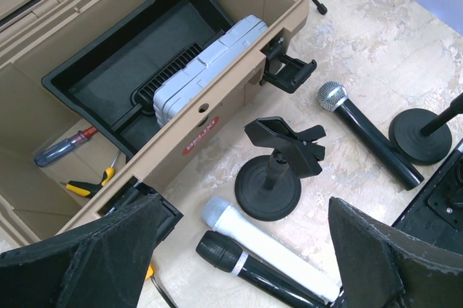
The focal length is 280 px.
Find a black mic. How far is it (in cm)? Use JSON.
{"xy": [334, 99], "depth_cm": 47.7}
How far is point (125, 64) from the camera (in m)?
0.436
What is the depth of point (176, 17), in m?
0.468
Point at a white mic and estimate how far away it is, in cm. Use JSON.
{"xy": [224, 218], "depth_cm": 40.2}
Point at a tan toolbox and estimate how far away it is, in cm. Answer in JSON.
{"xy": [36, 31], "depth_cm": 33.1}
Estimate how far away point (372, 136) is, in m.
0.467
